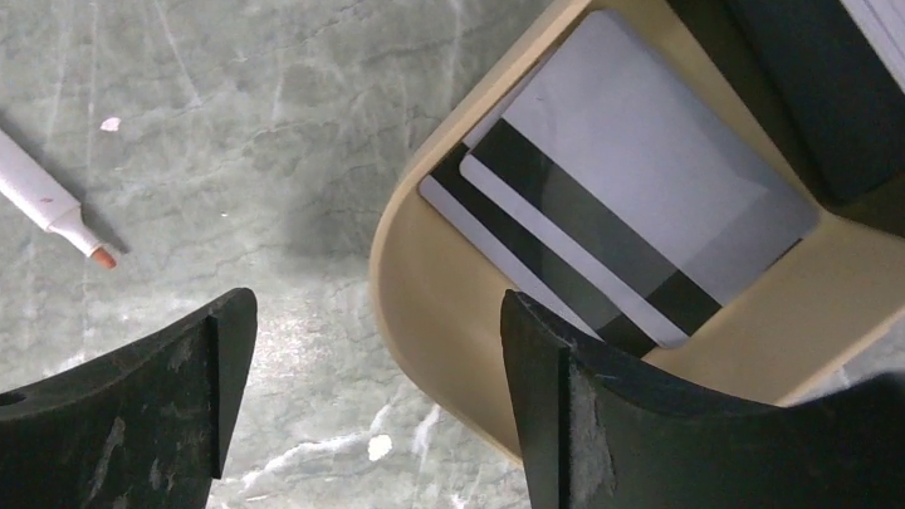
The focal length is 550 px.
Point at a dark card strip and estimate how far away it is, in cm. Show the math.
Pixel: (512, 157)
Opposite edges: (486, 135), (704, 321)
Span in pixels = √((704 - 486)² + (321 - 135)²) = 287 px
Real span ≈ 8.6 cm
Depth = focal length · real span / span in pixels = 550 · 8.6 / 287 = 16.5 cm
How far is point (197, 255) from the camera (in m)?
0.17
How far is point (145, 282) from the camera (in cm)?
17.4
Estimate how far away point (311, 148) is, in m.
0.16
